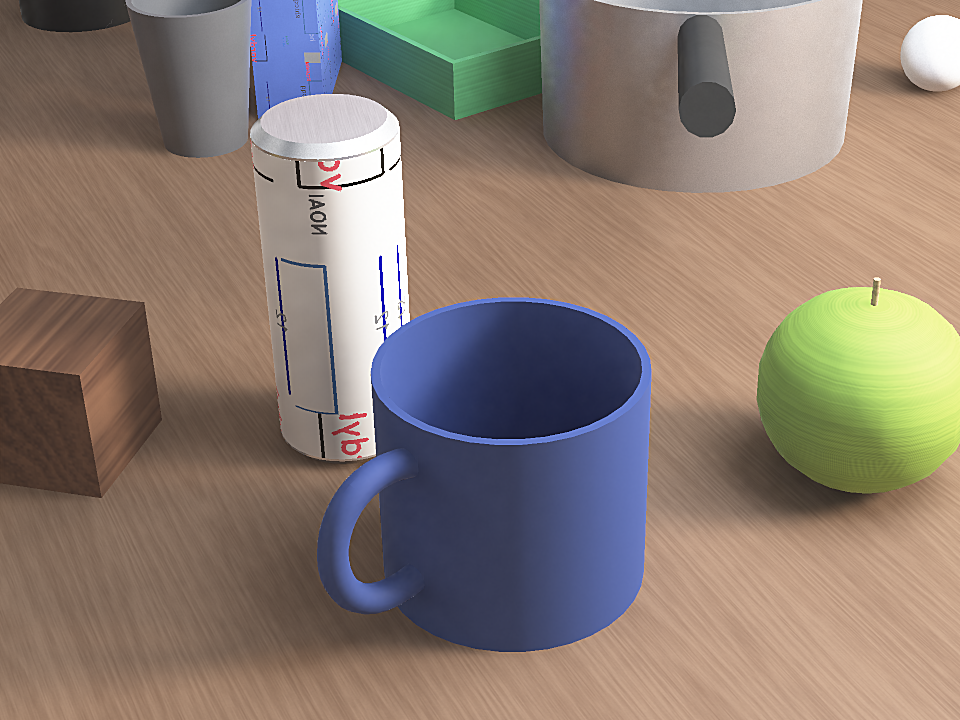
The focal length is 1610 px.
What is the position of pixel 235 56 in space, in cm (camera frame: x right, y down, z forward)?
(-12.9, -16.0, 84.7)

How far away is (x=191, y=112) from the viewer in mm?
854

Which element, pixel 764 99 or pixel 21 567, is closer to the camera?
pixel 21 567

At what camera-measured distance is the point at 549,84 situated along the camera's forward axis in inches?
33.52

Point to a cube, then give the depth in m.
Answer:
(73,390), 0.583 m

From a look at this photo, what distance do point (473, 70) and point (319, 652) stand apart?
454 mm

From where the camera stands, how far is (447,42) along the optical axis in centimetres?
100.5

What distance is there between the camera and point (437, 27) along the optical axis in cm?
102.8

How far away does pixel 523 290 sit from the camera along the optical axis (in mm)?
737

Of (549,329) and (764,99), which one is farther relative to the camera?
(764,99)

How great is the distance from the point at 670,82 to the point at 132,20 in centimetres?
28.1

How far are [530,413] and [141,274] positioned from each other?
0.840ft

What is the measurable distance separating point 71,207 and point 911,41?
472 mm

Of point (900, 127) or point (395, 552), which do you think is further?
point (900, 127)

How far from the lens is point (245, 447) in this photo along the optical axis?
0.63 m

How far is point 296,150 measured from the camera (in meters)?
0.55

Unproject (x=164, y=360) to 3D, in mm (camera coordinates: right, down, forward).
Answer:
(-135, 0, 691)

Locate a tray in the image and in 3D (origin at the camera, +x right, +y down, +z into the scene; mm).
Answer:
(453, 39), at (-17, -201, 1009)

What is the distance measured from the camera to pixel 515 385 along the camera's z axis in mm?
579
